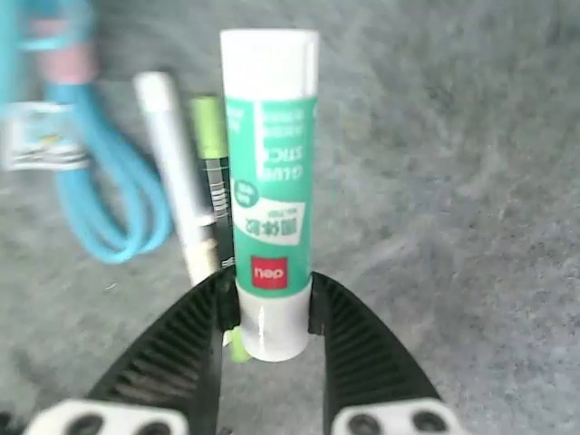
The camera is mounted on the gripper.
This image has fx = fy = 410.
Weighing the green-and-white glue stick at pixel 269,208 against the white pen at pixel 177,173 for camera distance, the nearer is the green-and-white glue stick.
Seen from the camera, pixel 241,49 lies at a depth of 83 millimetres.
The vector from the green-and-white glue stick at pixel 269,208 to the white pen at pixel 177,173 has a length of 95 millimetres.
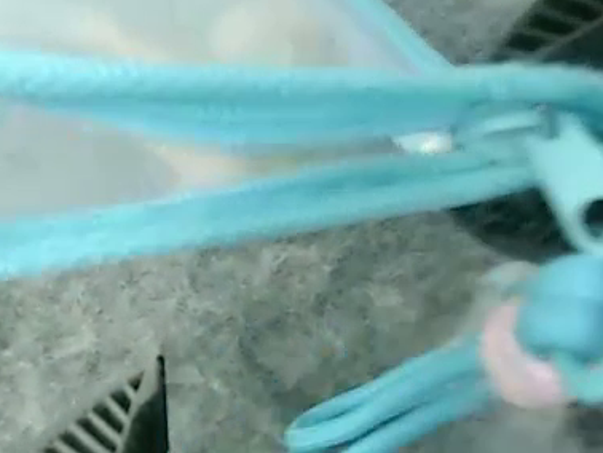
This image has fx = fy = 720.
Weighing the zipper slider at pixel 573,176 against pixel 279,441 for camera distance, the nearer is the zipper slider at pixel 573,176.
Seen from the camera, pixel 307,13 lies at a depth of 247 millimetres.
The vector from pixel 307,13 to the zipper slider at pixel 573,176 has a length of 169 millimetres.
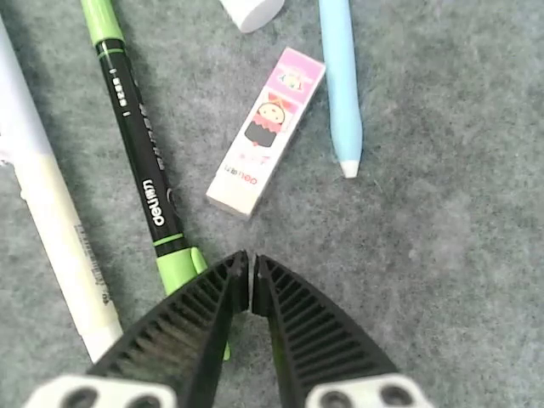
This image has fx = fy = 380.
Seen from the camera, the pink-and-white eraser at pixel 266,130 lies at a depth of 127 millimetres.
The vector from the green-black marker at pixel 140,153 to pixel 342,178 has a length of 71 millimetres.
